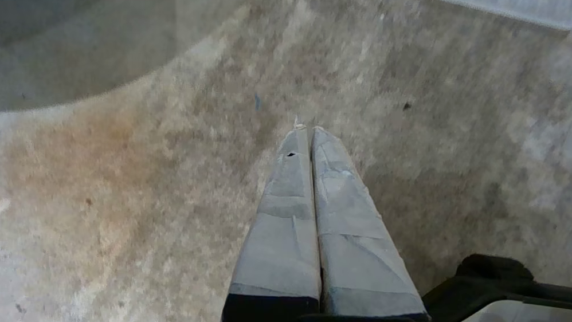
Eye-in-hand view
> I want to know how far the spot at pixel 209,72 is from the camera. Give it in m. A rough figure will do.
0.62 m
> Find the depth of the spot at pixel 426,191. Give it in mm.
629 mm
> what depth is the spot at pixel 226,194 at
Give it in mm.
615 mm
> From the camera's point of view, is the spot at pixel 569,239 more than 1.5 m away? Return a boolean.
false
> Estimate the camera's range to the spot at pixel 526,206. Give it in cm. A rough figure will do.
63 cm
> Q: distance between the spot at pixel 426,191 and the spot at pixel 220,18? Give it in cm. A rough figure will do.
45 cm
